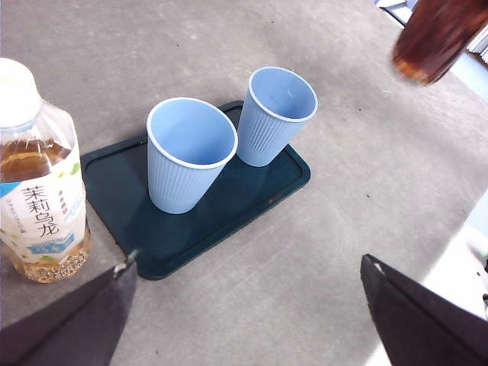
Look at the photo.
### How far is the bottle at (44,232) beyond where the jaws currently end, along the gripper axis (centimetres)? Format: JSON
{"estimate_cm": 10.4}

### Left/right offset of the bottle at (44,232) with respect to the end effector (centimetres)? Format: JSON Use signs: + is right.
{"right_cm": -14.0}

